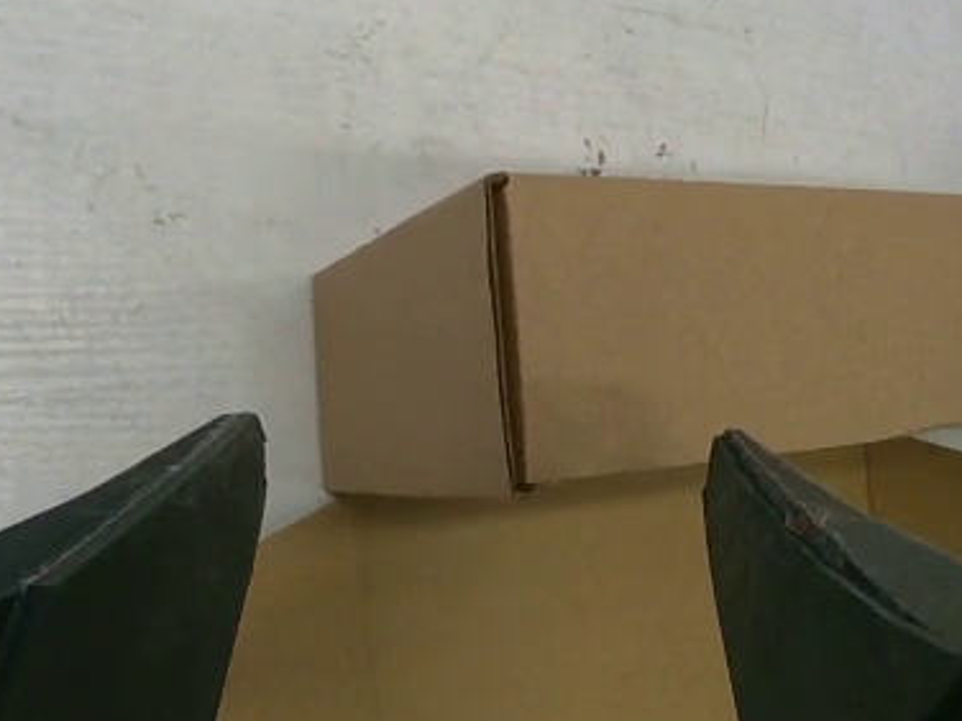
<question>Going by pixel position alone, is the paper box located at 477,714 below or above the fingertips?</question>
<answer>In the image, the paper box located at 477,714 is below the fingertips.</answer>
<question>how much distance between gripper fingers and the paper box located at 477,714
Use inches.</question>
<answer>Something like 4.6 in.</answer>
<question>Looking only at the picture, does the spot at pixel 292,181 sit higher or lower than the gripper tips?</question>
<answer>The spot at pixel 292,181 is higher in the picture.</answer>
